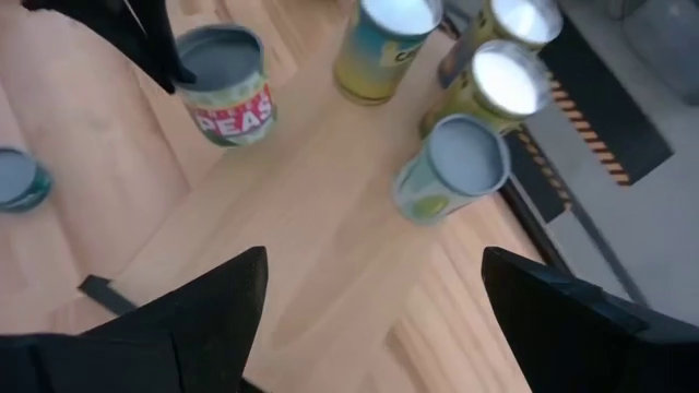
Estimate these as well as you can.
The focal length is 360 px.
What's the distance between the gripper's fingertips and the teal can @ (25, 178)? 17.1 inches
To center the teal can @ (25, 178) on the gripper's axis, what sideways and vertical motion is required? 13.7 inches to the left, 2.1 inches down
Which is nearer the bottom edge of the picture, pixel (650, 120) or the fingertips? the fingertips
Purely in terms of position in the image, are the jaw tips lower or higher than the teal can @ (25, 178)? lower
